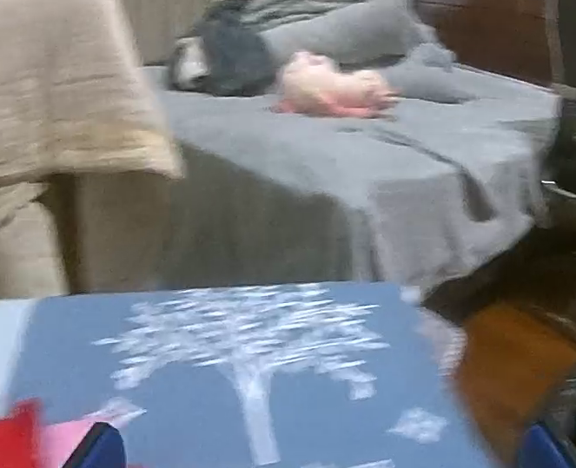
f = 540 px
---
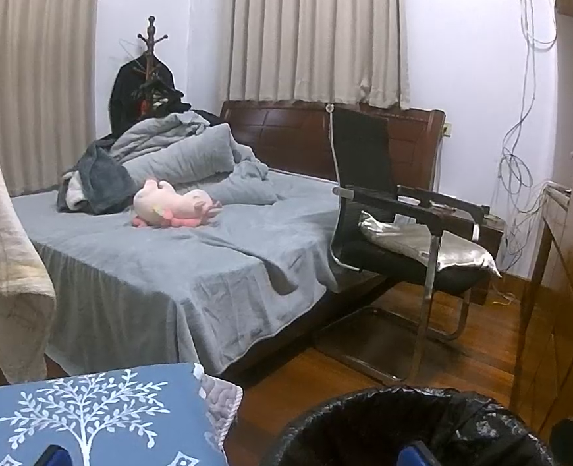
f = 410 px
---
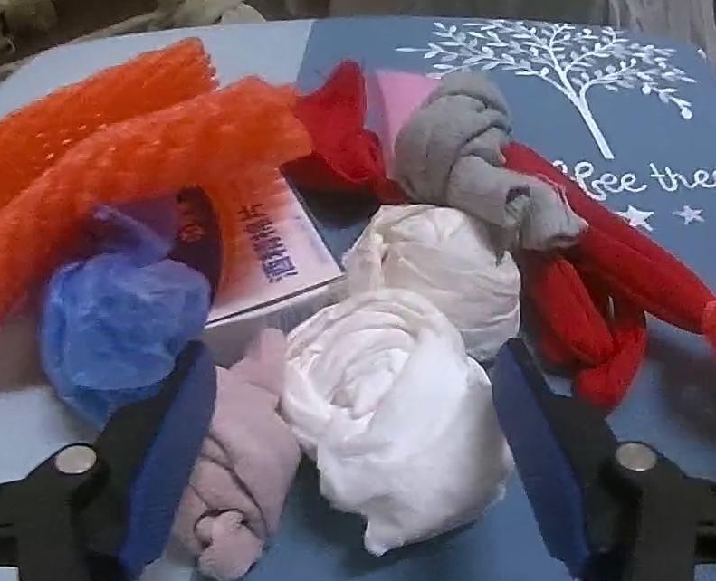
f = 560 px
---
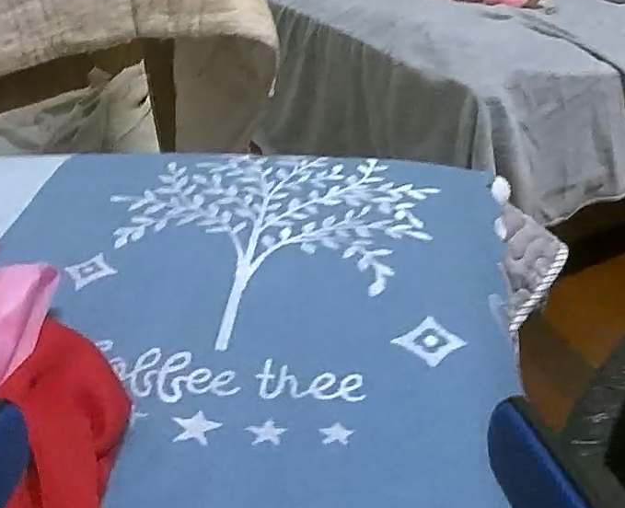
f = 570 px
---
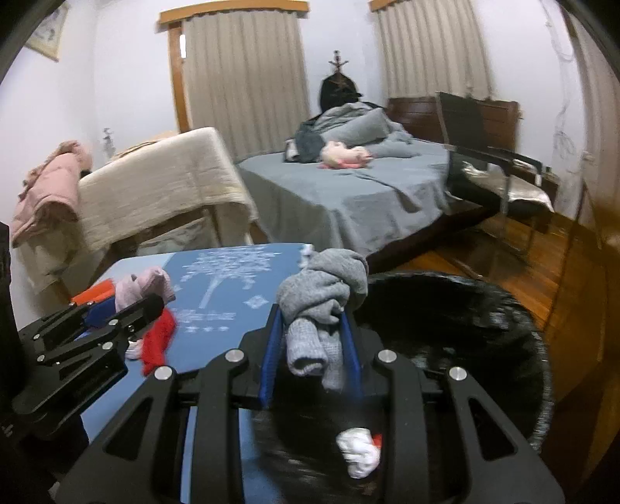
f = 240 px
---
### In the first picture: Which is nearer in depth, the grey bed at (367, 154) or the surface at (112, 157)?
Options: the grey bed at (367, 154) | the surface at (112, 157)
the surface at (112, 157)

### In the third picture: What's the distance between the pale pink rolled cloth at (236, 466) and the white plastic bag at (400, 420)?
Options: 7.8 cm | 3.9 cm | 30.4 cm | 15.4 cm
3.9 cm

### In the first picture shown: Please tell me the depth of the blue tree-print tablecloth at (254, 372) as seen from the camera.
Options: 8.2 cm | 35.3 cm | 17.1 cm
35.3 cm

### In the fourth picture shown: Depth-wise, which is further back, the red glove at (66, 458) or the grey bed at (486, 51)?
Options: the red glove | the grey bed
the grey bed

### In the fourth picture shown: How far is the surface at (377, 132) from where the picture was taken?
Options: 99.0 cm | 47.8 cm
99.0 cm

